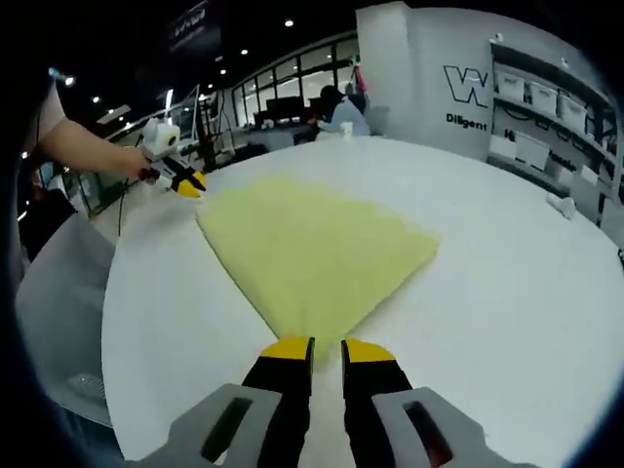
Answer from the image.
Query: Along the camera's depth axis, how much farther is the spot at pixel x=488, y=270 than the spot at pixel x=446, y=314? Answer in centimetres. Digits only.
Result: 3
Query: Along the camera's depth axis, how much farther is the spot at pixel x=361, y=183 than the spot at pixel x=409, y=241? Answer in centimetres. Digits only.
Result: 17
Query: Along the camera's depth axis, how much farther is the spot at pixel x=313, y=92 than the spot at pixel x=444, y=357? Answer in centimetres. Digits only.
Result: 329
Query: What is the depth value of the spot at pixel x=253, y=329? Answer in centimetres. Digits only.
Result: 16
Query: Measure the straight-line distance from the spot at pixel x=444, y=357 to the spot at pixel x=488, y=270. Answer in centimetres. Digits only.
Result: 13
